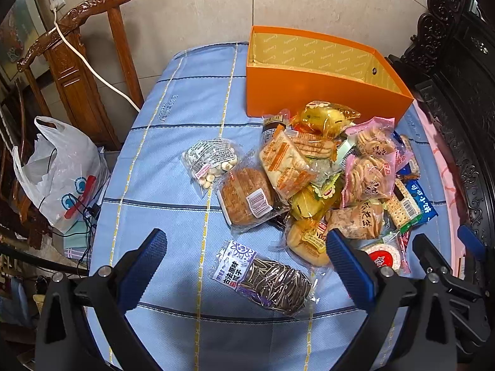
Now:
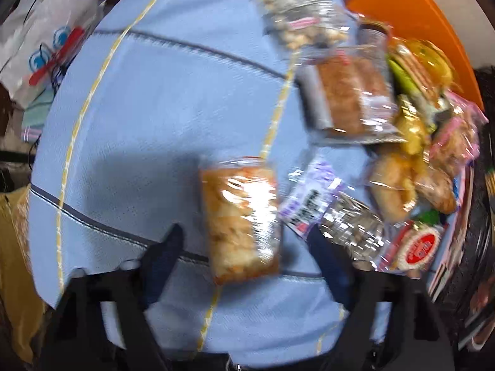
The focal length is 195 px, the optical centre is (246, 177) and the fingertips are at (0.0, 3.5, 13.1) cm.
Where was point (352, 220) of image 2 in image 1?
[266, 273]
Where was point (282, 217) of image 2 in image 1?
[218, 280]
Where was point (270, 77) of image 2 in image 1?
[198, 210]
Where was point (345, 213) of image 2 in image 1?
[260, 271]
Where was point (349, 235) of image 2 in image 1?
[267, 283]
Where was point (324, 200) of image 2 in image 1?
[242, 266]
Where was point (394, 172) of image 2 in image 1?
[295, 233]
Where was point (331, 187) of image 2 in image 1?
[246, 257]
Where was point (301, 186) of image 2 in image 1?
[224, 261]
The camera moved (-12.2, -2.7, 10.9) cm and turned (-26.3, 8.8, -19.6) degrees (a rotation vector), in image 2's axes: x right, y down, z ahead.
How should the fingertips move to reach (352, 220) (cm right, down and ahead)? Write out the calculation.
In image 1: (266, 273)
Lens distortion: too large to triangulate
Depth ≈ 14.0 cm
Right of the camera ≈ 8.8 cm
Down from the camera ≈ 3.6 cm
Offset = (right, down, depth) - fingertips = (8.8, 3.6, 14.0) - (0.0, 3.5, 13.1) = (8.8, 0.1, 0.9) cm
If I closed now, would that point be between the fingertips? no
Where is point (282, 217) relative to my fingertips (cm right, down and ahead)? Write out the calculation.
In image 1: (218, 280)
Lens distortion: too large to triangulate
Depth ≈ 13.9 cm
Right of the camera ≈ 2.7 cm
Down from the camera ≈ 3.0 cm
Offset = (right, down, depth) - fingertips = (2.7, 3.0, 13.9) - (0.0, 3.5, 13.1) = (2.7, -0.5, 0.8) cm
If I closed now, would that point be between the fingertips? maybe
